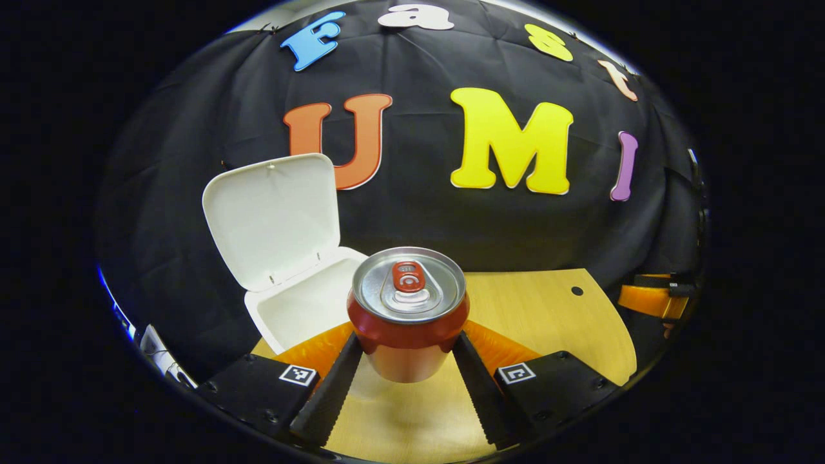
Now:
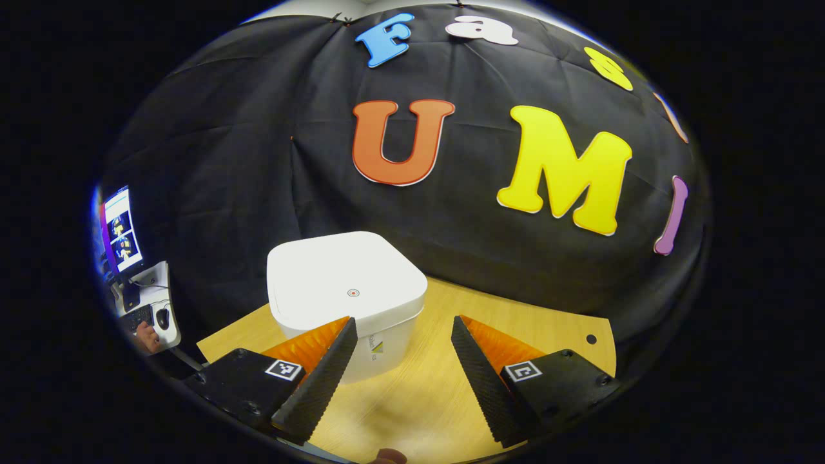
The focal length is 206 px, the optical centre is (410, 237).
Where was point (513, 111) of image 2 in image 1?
[453, 94]
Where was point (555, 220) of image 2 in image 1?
[510, 190]
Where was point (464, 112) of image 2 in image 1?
[402, 102]
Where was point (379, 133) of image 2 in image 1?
[315, 138]
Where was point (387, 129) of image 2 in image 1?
[324, 132]
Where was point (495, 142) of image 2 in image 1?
[440, 127]
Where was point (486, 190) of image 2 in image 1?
[438, 175]
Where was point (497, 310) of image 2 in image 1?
[478, 284]
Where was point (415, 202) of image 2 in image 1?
[368, 202]
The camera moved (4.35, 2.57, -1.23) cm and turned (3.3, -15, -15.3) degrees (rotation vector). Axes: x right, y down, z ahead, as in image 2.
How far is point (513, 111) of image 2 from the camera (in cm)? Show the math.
In image 1: (453, 94)
Lens distortion: too large to triangulate
Depth by eye ≈ 34.5 cm
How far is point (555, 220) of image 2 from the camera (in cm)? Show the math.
In image 1: (510, 190)
Lens distortion: too large to triangulate
Depth by eye ≈ 39.5 cm
